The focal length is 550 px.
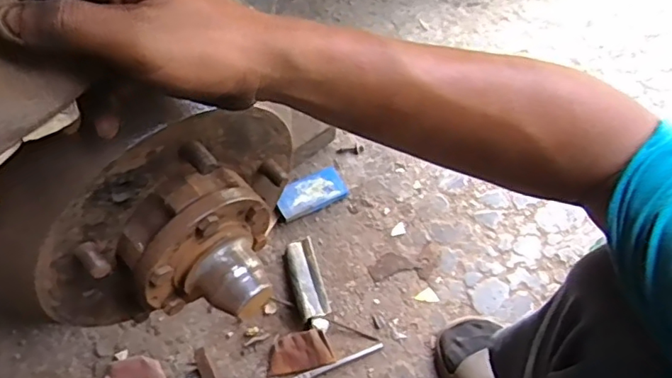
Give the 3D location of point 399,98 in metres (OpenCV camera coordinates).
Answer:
(0.035, -0.050, 0.306)

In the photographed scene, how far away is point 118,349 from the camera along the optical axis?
2.635 ft

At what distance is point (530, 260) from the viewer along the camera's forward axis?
0.798m

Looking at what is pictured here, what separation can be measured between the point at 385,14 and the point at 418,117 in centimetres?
76.1

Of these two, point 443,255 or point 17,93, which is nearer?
point 17,93

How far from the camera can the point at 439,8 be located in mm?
1031

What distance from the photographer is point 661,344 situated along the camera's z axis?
282mm

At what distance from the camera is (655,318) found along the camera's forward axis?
0.282m

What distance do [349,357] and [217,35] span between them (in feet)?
1.978

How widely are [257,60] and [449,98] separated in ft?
0.350

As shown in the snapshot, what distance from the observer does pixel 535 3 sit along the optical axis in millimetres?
991

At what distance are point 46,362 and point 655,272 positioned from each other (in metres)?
0.812

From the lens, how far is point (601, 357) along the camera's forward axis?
32.4cm

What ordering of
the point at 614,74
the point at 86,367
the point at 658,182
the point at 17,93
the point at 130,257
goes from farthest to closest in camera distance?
1. the point at 614,74
2. the point at 86,367
3. the point at 130,257
4. the point at 658,182
5. the point at 17,93

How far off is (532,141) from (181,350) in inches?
25.05

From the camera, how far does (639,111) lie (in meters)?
0.339

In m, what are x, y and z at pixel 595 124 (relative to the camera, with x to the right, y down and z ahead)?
(0.150, -0.037, 0.319)

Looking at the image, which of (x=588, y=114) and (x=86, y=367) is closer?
(x=588, y=114)

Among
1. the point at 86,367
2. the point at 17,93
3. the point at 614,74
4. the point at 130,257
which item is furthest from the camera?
the point at 614,74

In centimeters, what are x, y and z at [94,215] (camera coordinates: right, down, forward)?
(-15.6, 1.7, 35.8)

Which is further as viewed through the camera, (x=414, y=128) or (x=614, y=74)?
(x=614, y=74)

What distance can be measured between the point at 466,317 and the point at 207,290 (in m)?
0.479

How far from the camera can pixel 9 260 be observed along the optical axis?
0.356 m
